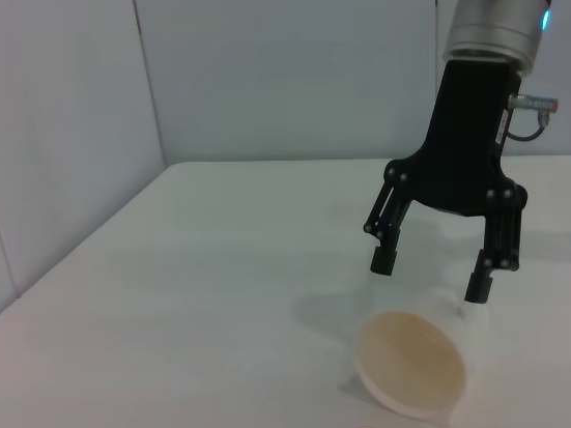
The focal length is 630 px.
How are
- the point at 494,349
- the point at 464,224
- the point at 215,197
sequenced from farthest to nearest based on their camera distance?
the point at 215,197 → the point at 464,224 → the point at 494,349

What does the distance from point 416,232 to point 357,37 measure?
0.946ft

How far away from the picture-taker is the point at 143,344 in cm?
49.4

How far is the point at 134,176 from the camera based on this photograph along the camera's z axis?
0.836m

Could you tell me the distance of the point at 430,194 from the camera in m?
0.408

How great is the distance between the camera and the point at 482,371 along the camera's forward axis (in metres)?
0.438

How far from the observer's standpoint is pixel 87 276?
60.9 centimetres

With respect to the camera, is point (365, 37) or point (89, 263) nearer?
point (89, 263)

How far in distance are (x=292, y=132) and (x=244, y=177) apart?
97mm

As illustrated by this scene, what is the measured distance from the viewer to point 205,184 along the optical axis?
825 mm

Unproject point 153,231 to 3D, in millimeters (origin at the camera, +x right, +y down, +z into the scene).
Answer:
(-145, 20, 696)

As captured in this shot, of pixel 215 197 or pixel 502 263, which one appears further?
pixel 215 197

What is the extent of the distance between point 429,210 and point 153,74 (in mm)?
427

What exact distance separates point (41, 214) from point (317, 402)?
0.359 metres

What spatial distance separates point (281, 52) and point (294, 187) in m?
0.181

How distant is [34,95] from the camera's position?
618 millimetres

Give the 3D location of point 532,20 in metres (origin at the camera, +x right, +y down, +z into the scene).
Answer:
(0.150, -0.118, 0.390)

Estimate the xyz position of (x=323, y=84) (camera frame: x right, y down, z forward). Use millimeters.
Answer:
(50, -171, 834)

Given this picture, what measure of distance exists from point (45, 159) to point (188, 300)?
0.716 ft

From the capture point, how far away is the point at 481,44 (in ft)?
1.286

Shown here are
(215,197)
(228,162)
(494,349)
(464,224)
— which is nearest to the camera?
(494,349)

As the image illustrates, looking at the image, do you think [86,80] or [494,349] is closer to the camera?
[494,349]

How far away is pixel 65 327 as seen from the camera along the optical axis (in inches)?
20.66
